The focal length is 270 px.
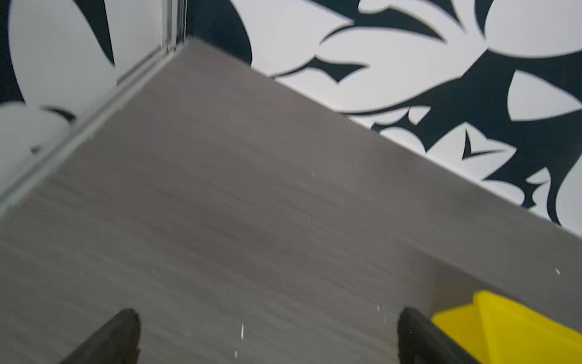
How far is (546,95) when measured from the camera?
0.461 m

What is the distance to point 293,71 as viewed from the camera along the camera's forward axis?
0.511 meters

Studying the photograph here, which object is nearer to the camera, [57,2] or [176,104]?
[57,2]

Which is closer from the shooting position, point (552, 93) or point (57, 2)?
point (57, 2)

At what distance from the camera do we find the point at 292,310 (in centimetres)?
28.5

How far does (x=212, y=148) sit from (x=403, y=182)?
1.056 ft

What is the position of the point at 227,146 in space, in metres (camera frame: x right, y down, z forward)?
(-0.092, -0.048, 0.373)

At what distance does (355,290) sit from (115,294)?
0.255 metres

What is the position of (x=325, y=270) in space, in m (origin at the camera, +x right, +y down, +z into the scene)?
(0.038, 0.098, 0.326)

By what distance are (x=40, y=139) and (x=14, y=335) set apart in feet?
0.744

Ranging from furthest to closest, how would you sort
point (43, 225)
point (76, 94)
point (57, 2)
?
1. point (76, 94)
2. point (57, 2)
3. point (43, 225)

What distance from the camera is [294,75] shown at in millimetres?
515

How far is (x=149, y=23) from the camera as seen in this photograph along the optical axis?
0.423 metres

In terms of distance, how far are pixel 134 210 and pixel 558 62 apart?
0.604 m

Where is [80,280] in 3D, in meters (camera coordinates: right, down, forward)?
(-0.192, 0.084, 0.222)

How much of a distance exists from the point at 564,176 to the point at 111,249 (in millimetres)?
730

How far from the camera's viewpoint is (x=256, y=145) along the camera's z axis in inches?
15.54

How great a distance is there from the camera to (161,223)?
279 mm

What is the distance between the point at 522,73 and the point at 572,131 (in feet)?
0.444

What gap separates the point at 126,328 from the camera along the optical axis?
0.272ft

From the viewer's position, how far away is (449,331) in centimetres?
31.2

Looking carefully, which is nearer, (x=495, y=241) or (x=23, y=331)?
(x=23, y=331)

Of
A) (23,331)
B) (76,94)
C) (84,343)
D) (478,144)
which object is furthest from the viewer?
(478,144)
